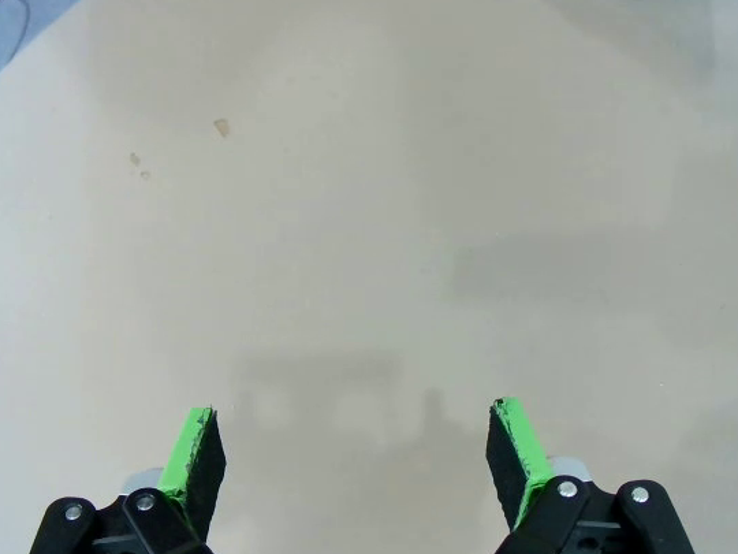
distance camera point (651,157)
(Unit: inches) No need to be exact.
about 10 inches
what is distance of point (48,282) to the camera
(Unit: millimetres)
about 267 millimetres
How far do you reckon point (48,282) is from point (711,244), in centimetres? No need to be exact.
about 40 centimetres
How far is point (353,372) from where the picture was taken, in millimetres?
about 245 millimetres
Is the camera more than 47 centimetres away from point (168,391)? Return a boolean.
false
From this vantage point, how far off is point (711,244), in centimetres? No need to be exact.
about 24 centimetres
